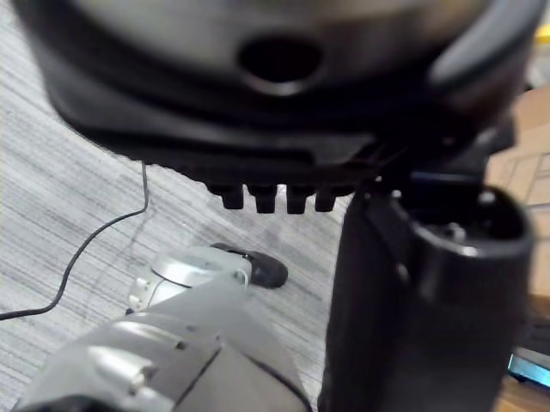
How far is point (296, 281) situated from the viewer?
0.600m

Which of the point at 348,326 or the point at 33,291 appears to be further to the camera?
the point at 33,291

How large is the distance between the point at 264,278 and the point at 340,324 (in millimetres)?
476

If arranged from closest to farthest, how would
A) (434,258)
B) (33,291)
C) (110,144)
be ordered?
1. (434,258)
2. (110,144)
3. (33,291)

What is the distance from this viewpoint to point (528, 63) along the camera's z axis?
49 millimetres

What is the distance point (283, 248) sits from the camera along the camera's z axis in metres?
0.589

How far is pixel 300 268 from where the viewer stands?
60.2cm

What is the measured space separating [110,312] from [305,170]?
1.983 feet

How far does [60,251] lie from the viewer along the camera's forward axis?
496mm

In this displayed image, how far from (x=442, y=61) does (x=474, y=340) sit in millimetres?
54

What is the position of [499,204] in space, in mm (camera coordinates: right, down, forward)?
(43, -3, 52)

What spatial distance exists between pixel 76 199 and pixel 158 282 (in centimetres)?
37.0

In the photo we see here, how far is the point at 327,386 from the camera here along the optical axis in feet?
0.247

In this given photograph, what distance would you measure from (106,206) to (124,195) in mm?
40

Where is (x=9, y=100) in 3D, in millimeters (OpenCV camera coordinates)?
(-523, -225, 467)

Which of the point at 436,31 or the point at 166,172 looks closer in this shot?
the point at 436,31

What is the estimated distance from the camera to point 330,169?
0.066 meters

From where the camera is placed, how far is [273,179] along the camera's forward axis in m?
0.084

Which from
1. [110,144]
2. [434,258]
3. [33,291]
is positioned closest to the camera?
[434,258]

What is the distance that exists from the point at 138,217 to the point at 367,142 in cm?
56.6

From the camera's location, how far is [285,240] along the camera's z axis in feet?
1.939

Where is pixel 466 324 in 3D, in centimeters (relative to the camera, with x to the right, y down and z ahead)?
(3.6, 2.1, 5.2)

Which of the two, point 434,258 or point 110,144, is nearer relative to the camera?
point 434,258
